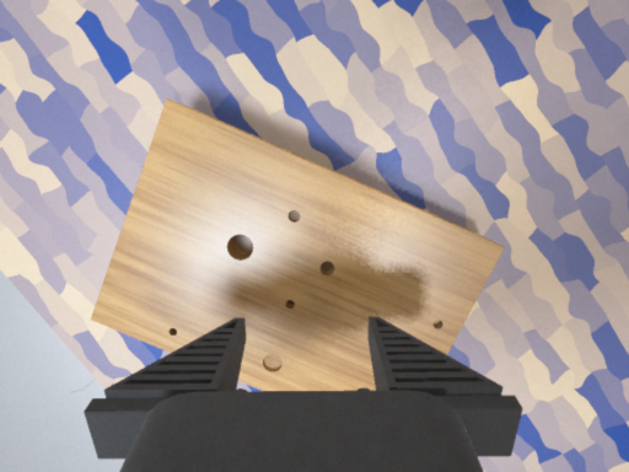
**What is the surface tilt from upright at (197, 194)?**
90°

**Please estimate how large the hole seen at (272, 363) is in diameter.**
0.9 centimeters

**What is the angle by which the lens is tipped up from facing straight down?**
11°

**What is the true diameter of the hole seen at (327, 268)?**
0.7 centimeters

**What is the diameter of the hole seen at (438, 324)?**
0.5 centimeters

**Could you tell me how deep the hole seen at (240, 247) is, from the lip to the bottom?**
1.8 centimeters

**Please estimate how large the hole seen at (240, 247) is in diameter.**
1.2 centimeters

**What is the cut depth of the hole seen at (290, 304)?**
0.6 centimeters

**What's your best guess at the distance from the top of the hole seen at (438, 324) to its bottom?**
0.4 centimeters

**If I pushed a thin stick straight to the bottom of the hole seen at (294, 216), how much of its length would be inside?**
0.7 centimeters

